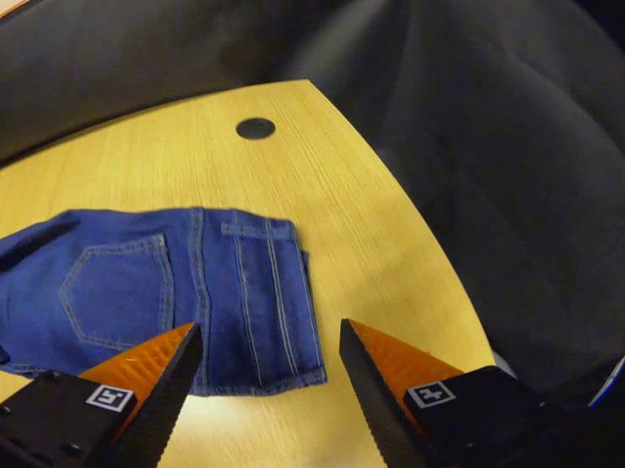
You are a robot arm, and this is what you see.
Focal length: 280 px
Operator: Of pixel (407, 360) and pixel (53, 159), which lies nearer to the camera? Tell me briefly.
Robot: Of pixel (407, 360) and pixel (53, 159), the shallower in depth is pixel (407, 360).
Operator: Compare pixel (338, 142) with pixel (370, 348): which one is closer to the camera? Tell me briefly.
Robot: In the depth comparison of pixel (338, 142) and pixel (370, 348), the closer one is pixel (370, 348).
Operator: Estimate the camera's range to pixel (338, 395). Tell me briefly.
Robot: Pixel (338, 395) appears at a camera distance of 18.7 cm.
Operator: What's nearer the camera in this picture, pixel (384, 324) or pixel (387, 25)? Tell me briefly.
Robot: For pixel (384, 324) versus pixel (387, 25), closer to the camera is pixel (384, 324).
